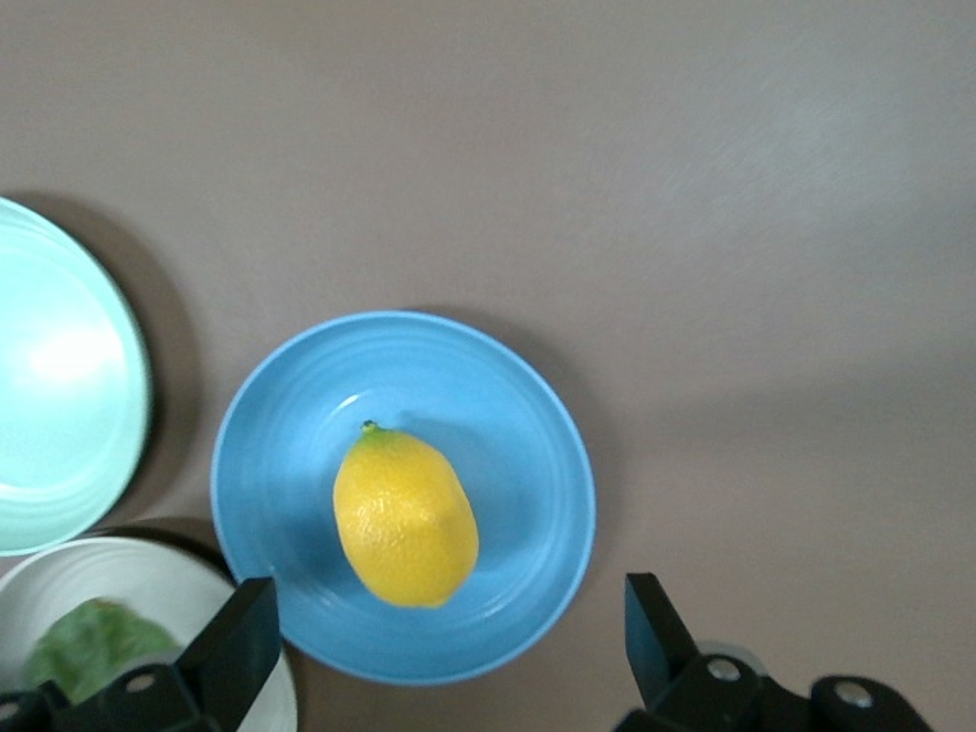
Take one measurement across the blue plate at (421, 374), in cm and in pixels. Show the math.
Physical span ≈ 19.6 cm
Edge pixels: (281, 346), (528, 646)
Span in the image = sqrt((528 - 281)^2 + (646 - 346)^2) = 389 px
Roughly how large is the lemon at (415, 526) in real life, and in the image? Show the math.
Physical span ≈ 7.4 cm
Edge pixels: (334, 486), (475, 557)
Span in the image = sqrt((475 - 334)^2 + (557 - 486)^2) = 158 px
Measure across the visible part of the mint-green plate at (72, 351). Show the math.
Physical span ≈ 15.8 cm
Edge pixels: (75, 241), (75, 534)
Span in the image = 534 - 241 = 293 px
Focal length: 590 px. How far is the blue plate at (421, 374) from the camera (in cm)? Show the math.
Depth = focal length * physical span / span in the image = 590 * 19.6 / 389 = 29.7 cm
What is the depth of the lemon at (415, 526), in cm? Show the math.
Depth = focal length * physical span / span in the image = 590 * 7.4 / 158 = 27.6 cm
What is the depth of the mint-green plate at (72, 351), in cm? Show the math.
Depth = focal length * physical span / span in the image = 590 * 15.8 / 293 = 31.8 cm
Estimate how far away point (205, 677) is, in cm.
11.3
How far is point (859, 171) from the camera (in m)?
0.278
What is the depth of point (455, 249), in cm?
30.3
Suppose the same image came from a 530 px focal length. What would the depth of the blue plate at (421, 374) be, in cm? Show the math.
Depth = focal length * physical span / span in the image = 530 * 19.6 / 389 = 26.7 cm
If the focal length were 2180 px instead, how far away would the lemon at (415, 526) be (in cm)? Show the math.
Depth = focal length * physical span / span in the image = 2180 * 7.4 / 158 = 102.1 cm
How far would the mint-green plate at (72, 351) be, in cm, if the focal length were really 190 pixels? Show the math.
Depth = focal length * physical span / span in the image = 190 * 15.8 / 293 = 10.2 cm
